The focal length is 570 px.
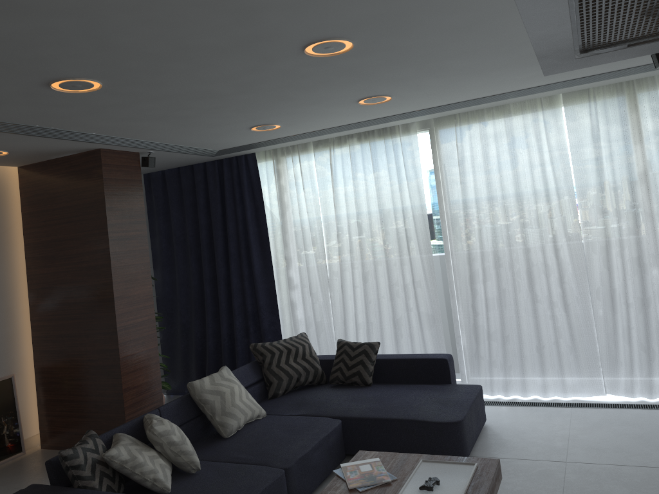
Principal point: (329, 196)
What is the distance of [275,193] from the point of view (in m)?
6.09

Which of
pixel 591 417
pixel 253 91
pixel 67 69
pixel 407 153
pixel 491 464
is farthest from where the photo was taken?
pixel 407 153

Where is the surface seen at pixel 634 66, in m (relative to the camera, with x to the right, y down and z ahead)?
(2.19, -0.93, 4.08)

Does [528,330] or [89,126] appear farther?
[528,330]

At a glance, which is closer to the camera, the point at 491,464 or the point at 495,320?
the point at 491,464

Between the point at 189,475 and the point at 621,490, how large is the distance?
8.04ft

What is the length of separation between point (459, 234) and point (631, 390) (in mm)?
1843

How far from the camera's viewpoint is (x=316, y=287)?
19.2 feet

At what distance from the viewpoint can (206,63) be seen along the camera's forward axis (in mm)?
2896

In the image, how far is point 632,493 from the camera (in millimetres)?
3148

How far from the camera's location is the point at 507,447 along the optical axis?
3.95 m

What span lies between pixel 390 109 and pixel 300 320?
253 centimetres

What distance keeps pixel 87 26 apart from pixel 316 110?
2225 mm

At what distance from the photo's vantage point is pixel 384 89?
153 inches

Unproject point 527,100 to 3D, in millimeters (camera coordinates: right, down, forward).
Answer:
(1724, -833, 4952)

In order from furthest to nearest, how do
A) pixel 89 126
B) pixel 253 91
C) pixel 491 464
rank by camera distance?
pixel 89 126
pixel 253 91
pixel 491 464

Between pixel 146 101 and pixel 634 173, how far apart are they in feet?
12.3

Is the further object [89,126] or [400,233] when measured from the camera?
[400,233]

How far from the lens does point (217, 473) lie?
3307 millimetres

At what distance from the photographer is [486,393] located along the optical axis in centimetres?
507

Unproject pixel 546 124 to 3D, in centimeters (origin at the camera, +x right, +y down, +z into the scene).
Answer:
(184, -61, 484)

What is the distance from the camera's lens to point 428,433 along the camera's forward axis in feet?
12.5

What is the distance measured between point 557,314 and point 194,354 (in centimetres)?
384
